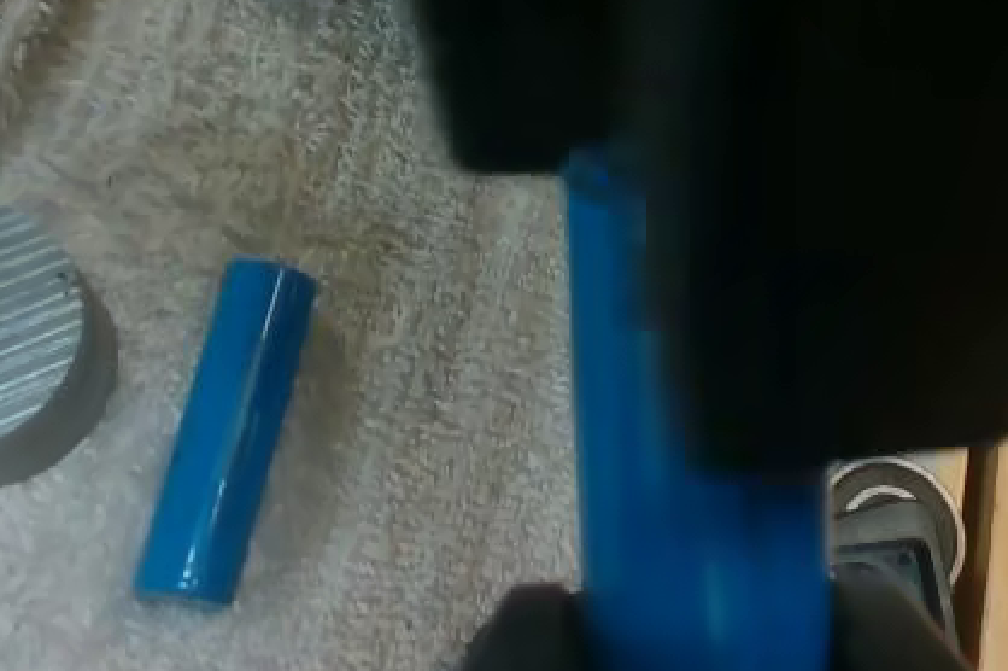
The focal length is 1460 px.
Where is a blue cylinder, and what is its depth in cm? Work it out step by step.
Pixel: (235, 409)
Opposite edges: (182, 598), (273, 265)
Size in the image = sqrt((273 - 182)^2 + (598 - 265)^2) = 345 px
Real size: about 6.4 cm
Depth = focal length * real size / size in the image = 1460 * 6.4 / 345 = 27.1 cm
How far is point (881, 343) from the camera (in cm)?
6.2
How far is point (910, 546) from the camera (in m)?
0.282
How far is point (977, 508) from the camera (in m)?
0.305
